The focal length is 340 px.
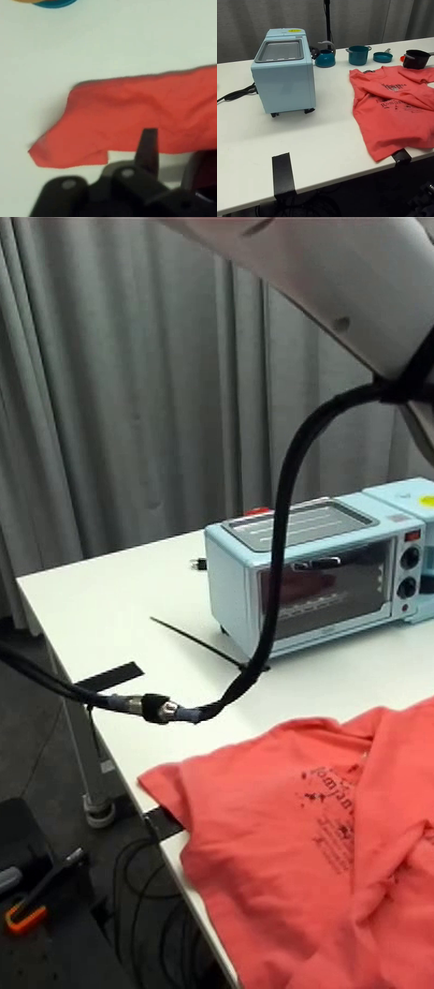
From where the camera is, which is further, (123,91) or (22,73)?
(22,73)

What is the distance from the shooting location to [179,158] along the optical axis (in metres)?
0.434

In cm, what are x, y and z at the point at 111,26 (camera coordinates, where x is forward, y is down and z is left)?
(37.9, -9.2, -0.4)

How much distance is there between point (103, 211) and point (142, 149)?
0.099 ft

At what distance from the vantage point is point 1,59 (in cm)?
43.6

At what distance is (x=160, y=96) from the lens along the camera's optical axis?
15.55 inches

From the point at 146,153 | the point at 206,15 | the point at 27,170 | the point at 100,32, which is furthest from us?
the point at 27,170

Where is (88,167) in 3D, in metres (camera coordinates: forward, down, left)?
(0.481, 0.081, 0.026)

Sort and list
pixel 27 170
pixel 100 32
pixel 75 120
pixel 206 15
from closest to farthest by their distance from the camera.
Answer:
pixel 206 15 < pixel 100 32 < pixel 75 120 < pixel 27 170

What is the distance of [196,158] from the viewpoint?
16.15 inches

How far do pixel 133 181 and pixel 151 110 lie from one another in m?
0.292

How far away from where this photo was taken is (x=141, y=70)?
1.296 ft

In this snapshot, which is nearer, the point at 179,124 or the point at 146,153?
the point at 146,153

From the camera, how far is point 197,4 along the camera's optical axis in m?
0.341

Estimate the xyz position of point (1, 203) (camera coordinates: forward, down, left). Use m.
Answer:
(0.557, 0.141, 0.154)

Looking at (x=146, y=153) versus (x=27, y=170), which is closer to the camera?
(x=146, y=153)

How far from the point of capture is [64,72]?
0.422 meters

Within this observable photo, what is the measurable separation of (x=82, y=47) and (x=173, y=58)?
105mm

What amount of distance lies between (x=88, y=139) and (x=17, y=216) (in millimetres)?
215

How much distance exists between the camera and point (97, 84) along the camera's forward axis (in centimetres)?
41.3

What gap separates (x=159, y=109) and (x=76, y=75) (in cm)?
10.8

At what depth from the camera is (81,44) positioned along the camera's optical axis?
0.399 m
